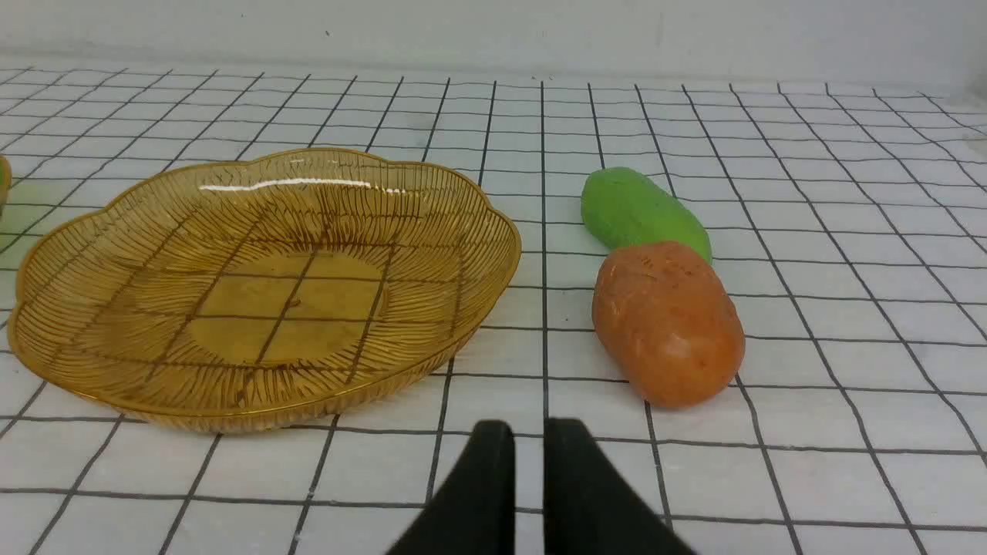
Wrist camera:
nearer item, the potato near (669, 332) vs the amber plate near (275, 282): The potato
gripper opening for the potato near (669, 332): 6.2 centimetres
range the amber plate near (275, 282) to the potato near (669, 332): 23.5 centimetres
